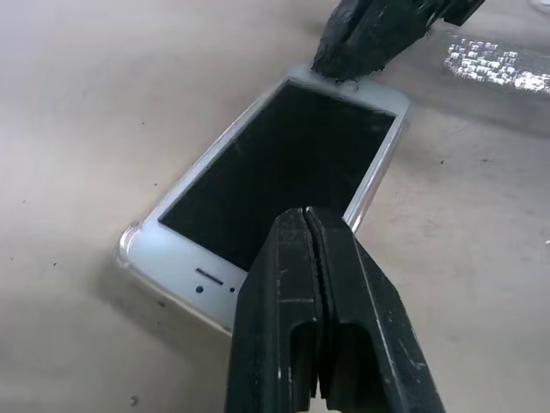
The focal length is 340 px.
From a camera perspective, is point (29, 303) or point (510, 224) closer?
point (29, 303)

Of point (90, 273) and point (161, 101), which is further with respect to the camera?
point (161, 101)

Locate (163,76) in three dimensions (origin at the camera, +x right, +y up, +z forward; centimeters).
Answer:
(-5.2, 6.1, 15.6)

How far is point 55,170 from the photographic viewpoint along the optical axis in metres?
0.12

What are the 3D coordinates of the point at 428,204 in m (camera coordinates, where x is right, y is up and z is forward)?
(0.055, 0.001, 0.121)

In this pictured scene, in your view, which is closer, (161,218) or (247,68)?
(161,218)

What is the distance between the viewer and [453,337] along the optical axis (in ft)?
0.30

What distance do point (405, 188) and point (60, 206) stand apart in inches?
4.78

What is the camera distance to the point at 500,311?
0.10 meters

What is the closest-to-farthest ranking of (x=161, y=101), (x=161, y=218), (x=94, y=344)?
(x=94, y=344)
(x=161, y=218)
(x=161, y=101)

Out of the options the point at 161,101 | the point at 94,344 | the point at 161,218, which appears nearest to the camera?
the point at 94,344

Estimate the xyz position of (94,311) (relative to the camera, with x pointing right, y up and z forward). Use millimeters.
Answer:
(-50, -29, 94)

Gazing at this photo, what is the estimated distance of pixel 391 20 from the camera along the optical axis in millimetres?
134

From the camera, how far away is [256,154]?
0.13 m

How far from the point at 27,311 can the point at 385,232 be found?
0.11m

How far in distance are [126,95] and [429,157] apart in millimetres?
131

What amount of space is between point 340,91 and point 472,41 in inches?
3.97

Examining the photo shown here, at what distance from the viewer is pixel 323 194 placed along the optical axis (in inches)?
4.74

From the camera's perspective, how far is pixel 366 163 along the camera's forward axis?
130mm

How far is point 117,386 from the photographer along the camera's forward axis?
8.3cm

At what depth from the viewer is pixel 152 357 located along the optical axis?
87 mm

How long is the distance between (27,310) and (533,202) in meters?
0.17

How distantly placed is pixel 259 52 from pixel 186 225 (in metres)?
0.10
